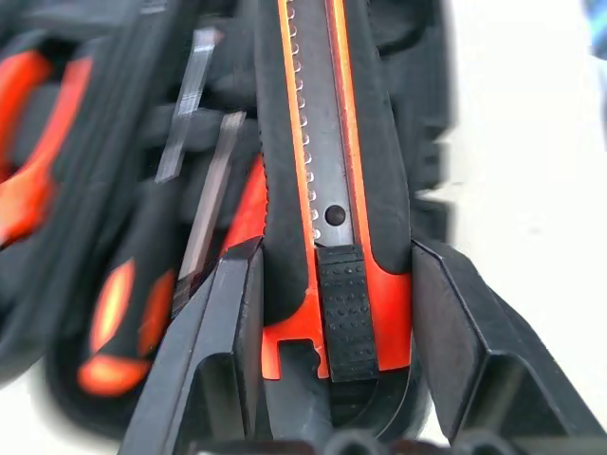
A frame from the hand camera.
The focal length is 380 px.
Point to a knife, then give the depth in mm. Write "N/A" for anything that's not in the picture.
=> x=327, y=190, 103 mm
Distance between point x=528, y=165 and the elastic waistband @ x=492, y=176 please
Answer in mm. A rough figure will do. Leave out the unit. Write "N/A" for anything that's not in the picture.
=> N/A
